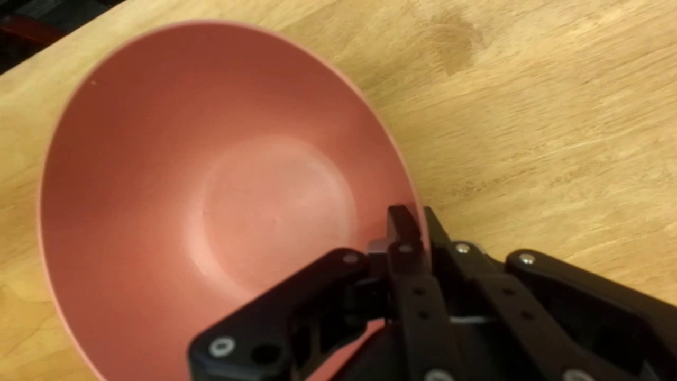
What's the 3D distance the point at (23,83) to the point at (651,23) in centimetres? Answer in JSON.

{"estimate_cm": 44.3}

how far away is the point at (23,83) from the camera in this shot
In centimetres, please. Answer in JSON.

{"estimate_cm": 30.9}

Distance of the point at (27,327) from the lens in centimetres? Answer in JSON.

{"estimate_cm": 33.9}

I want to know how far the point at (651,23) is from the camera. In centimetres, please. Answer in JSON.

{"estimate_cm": 22.9}

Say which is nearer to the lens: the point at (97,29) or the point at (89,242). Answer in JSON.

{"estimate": "point at (89,242)"}

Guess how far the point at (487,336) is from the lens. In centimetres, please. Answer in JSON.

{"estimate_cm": 9.0}

